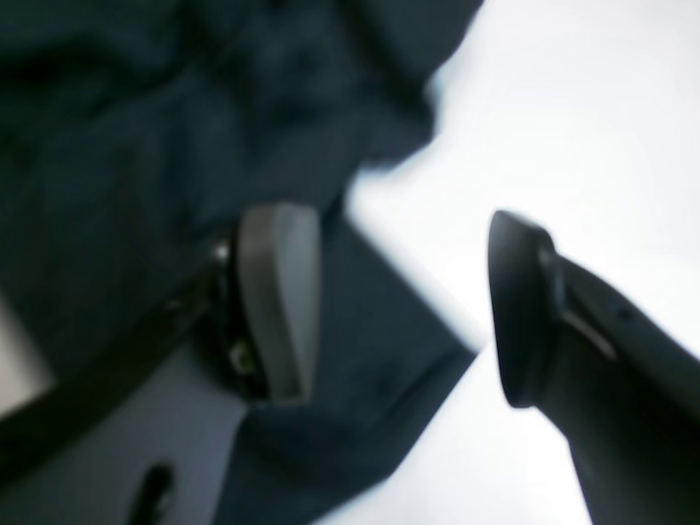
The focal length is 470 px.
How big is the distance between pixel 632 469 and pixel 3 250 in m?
0.204

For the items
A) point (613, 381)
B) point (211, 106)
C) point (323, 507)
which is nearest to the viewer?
point (613, 381)

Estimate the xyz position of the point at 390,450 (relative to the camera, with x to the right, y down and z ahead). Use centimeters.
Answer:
(1.5, 7.1, 17.3)

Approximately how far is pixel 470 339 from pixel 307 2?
187 mm

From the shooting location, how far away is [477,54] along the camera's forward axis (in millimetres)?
265

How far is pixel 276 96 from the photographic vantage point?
225 millimetres

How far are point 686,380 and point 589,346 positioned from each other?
15 mm

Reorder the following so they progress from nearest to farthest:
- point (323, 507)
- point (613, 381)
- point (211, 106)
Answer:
point (613, 381), point (323, 507), point (211, 106)

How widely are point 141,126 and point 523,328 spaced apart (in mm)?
183

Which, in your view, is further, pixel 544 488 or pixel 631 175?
pixel 631 175

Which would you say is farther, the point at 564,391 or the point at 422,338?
the point at 422,338

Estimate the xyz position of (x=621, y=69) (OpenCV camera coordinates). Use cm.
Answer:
(17.3, -12.3, 28.2)

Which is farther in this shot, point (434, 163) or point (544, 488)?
point (434, 163)

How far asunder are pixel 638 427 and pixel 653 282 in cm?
19.7

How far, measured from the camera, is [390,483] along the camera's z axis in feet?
0.554

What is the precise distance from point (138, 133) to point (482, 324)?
0.165m

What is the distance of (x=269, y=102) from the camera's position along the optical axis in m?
0.223

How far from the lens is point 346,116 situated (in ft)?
0.756

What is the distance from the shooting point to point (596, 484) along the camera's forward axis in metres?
0.073

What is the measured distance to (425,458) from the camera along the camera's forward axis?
0.174m

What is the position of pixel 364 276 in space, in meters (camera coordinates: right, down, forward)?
(0.007, 0.006, 0.201)

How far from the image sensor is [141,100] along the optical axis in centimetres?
21.1

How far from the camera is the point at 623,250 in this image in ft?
0.745
